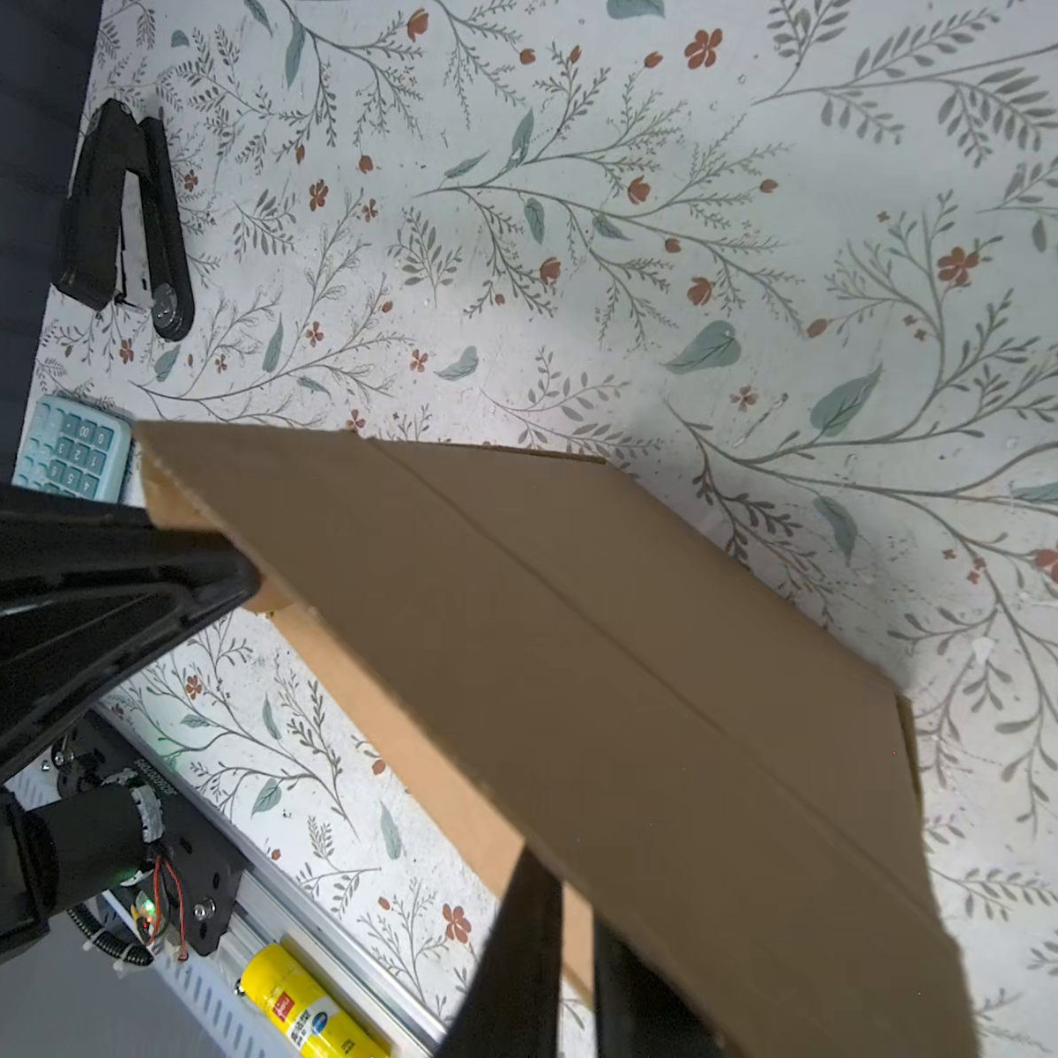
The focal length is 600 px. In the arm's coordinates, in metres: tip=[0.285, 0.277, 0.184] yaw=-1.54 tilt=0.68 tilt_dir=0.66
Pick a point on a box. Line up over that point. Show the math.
Box: at (593, 696)
Where the gripper would land: (747, 667)
Gap right in the picture ≈ 0.002 m
Gap up in the picture ≈ 0.022 m (as if seen from straight overhead; perspective puts the point's pixel below the landing spot)
Picture right, in the arm's axes = (cos(yaw), sin(yaw)) = (cos(-1.54), sin(-1.54)) = (0.031, -1.000)
Picture up, in the arm's axes = (-sin(yaw), cos(yaw)) = (1.000, 0.031)
Move = gap right × picture right + gap up × picture up = 0.002 × (0.031, -1.000) + 0.022 × (1.000, 0.031) = (0.022, -0.001) m
Target = tip + move = (0.285, 0.277) + (0.022, -0.001) = (0.307, 0.276) m
Distance to move = √(0.022² + (-0.001)²) = 0.022 m
Lined up before the move (within 0.02 m)? 0.022 ≥ 0.02, so no
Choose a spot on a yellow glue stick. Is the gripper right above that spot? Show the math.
Yellow glue stick: at (282, 989)
Where the gripper would land: (747, 667)
Gap right in the picture ≈ -0.263 m
Gap up in the picture ≈ -0.189 m
Picture right, in the arm's axes = (cos(yaw), sin(yaw)) = (cos(-1.54), sin(-1.54)) = (0.031, -1.000)
Picture up, in the arm's axes = (-sin(yaw), cos(yaw)) = (1.000, 0.031)
Move = gap right × picture right + gap up × picture up = -0.263 × (0.031, -1.000) + (-0.189) × (1.000, 0.031) = (-0.197, 0.257) m
Target = tip + move = (0.285, 0.277) + (-0.197, 0.257) = (0.088, 0.534) m
Distance to move = √((-0.197)² + 0.257²) = 0.324 m
Lined up (within 0.02 m)? 0.324 ≥ 0.02, so no
